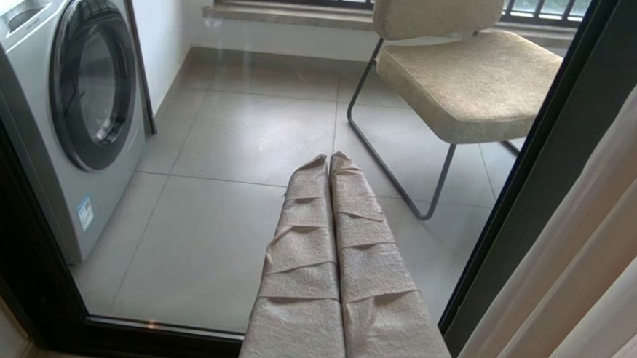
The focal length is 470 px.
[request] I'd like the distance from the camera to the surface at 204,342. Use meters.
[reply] About 1.100 m
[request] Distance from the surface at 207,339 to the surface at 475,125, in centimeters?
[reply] About 89.7 cm
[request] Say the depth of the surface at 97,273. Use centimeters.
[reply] About 130.0 cm
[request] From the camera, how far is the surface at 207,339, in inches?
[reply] About 43.2 in
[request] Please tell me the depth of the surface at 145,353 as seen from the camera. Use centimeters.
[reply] About 112.1 cm
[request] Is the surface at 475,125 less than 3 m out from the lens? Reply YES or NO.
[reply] YES
